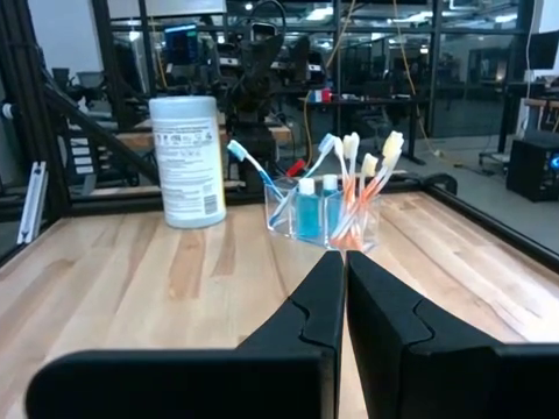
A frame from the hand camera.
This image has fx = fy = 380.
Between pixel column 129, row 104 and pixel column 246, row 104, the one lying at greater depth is pixel column 129, row 104.
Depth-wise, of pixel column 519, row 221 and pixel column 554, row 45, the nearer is pixel column 519, row 221.
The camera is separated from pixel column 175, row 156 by 0.62 m.
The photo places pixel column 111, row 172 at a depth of 1.85 m.
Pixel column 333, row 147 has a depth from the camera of 0.61 m.
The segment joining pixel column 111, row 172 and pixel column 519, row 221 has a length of 2.76 m.
